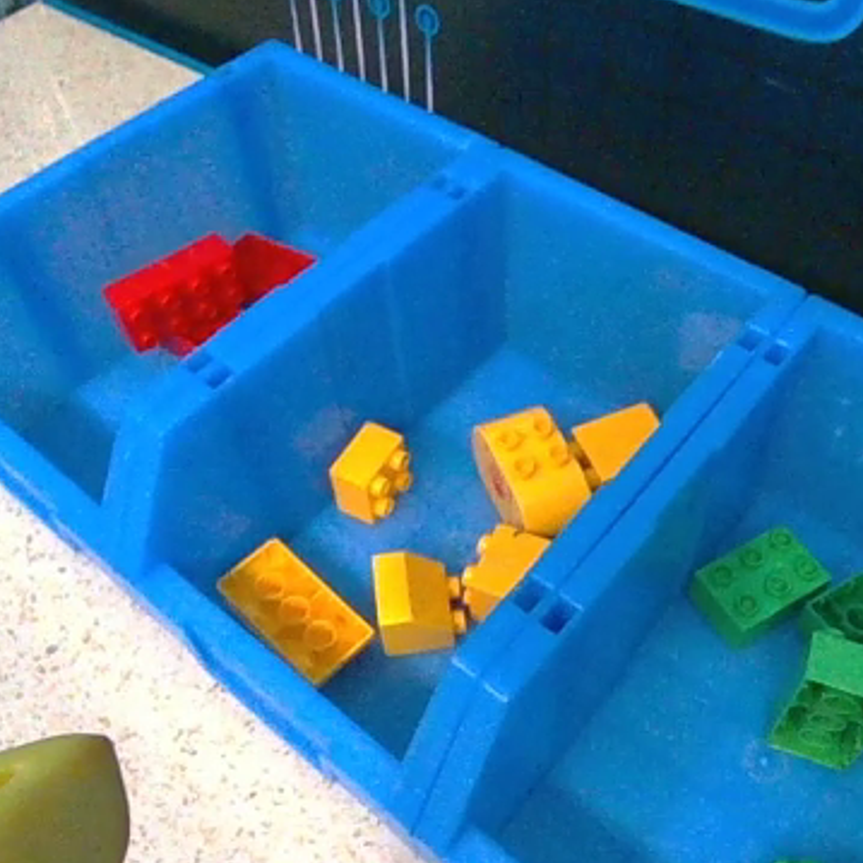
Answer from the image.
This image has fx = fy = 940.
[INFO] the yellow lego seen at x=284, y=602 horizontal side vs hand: left
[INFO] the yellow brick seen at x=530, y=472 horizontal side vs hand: right
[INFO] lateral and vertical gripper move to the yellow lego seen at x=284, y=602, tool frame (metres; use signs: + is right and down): [-0.086, 0.159]
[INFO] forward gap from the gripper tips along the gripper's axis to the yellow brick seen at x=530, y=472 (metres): 0.280
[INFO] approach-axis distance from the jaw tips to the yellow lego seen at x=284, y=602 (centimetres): 24.4
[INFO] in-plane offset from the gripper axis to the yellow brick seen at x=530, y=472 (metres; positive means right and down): [0.014, 0.118]
